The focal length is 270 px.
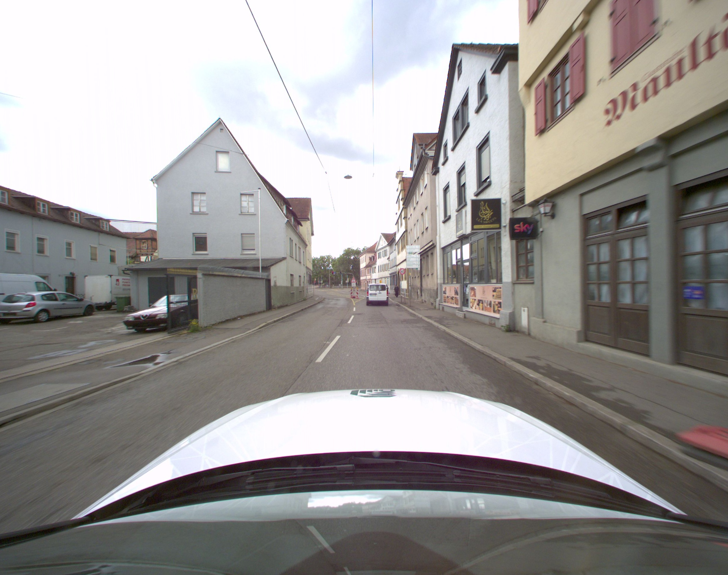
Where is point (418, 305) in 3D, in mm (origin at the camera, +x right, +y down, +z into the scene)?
(3893, 1492, 21431)

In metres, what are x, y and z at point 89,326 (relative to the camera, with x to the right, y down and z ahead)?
(-12.71, 1.83, 12.36)

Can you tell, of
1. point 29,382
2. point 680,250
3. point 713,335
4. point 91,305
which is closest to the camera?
point 713,335

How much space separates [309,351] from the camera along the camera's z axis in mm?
6662

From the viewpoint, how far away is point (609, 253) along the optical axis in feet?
16.5

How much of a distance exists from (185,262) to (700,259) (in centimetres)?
2447

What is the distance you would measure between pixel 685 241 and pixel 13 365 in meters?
12.6

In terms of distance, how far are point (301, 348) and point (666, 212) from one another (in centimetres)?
740

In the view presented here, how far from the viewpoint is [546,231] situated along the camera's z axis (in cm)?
669

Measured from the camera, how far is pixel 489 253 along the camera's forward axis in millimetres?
10418

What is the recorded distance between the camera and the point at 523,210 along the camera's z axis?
25.4ft

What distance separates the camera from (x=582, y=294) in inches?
224

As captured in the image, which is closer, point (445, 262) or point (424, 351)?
point (424, 351)

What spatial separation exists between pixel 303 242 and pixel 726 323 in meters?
32.6

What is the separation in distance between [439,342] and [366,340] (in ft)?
6.85

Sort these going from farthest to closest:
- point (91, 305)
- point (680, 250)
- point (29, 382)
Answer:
point (91, 305) → point (29, 382) → point (680, 250)

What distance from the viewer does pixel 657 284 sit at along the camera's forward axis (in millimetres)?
4142

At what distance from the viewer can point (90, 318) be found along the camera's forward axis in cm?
1529

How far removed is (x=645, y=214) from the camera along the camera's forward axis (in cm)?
431

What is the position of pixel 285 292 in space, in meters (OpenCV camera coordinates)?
(-6.78, 0.53, 22.15)

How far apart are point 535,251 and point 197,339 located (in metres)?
10.4

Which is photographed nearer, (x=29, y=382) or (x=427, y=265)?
(x=29, y=382)

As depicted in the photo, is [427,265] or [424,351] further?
[427,265]
